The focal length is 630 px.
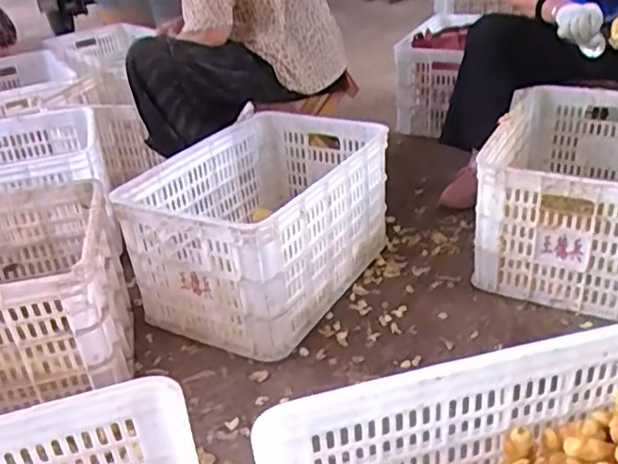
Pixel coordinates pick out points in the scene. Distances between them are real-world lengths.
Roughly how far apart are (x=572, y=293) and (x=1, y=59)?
70.80 inches

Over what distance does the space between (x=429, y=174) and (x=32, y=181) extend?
99.6 centimetres

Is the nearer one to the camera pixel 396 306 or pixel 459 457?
pixel 459 457

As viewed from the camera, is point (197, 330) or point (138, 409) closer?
point (138, 409)

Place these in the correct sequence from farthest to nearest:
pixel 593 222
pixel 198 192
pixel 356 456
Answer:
1. pixel 198 192
2. pixel 593 222
3. pixel 356 456

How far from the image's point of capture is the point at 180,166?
4.198 feet

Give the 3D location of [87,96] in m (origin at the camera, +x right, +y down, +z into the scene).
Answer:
(-0.650, -0.396, 1.857)

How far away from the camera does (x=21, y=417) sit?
68.2 centimetres

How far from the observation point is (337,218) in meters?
1.23

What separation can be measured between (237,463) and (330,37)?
42.36 inches

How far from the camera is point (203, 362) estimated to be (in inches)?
45.34

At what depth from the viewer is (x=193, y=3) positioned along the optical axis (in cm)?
146.3

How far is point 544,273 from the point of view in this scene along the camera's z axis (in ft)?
3.94

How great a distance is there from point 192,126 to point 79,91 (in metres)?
0.49

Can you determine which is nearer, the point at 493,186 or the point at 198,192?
the point at 493,186

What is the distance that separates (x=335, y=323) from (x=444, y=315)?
8.42 inches

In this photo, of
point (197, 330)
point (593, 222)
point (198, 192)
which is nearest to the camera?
point (593, 222)

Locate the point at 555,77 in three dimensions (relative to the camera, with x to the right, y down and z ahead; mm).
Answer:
(606, -379, 1520)

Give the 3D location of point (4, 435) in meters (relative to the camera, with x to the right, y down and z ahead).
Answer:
(-0.325, 0.217, 0.680)

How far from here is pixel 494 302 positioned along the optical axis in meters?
1.25

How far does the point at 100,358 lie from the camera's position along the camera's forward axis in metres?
1.00

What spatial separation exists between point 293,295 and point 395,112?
3.810ft

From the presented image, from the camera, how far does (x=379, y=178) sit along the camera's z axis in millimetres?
1364
